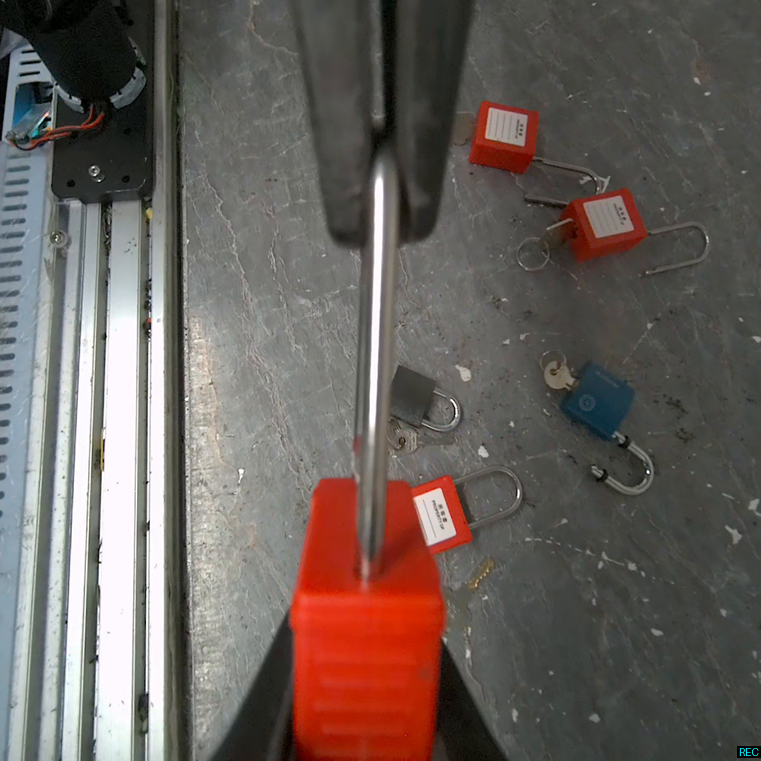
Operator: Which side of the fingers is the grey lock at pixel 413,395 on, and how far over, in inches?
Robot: right by 1.5
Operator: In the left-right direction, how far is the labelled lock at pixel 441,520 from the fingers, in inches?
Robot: right by 2.0
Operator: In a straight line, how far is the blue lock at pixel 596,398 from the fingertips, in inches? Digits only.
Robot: 9.8
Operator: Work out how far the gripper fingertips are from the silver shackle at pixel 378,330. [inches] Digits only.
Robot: 2.7
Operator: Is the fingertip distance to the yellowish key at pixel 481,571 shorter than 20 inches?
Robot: Yes
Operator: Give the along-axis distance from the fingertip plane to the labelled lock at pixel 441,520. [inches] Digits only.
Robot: 5.2
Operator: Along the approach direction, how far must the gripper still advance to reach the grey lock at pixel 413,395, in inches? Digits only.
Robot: 7.3
